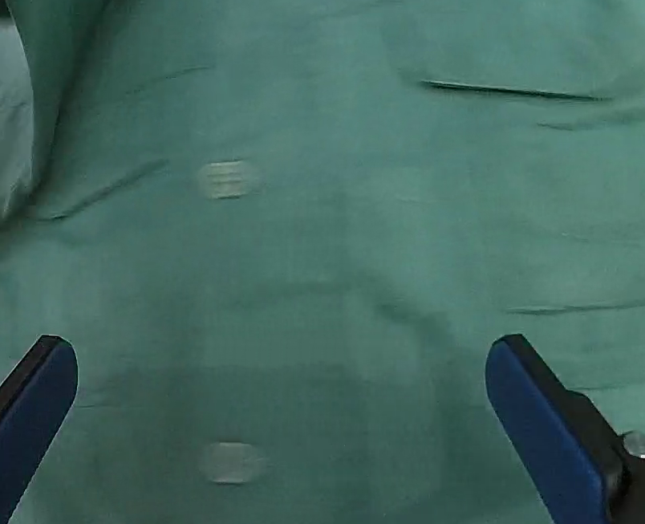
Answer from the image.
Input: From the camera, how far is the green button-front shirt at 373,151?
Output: Approximately 15.6 centimetres.
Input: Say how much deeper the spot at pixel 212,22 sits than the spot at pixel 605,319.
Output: Approximately 6.2 centimetres.
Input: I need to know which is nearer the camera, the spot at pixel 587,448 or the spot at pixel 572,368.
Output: The spot at pixel 587,448.
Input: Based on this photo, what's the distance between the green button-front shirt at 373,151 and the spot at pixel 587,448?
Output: Approximately 11.2 centimetres.
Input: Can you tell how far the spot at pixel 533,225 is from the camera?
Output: Approximately 14.7 centimetres.
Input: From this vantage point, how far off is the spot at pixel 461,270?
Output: Approximately 14.3 centimetres.
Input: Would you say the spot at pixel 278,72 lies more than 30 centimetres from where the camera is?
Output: No.
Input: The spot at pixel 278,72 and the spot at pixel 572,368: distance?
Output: Approximately 14.6 centimetres.
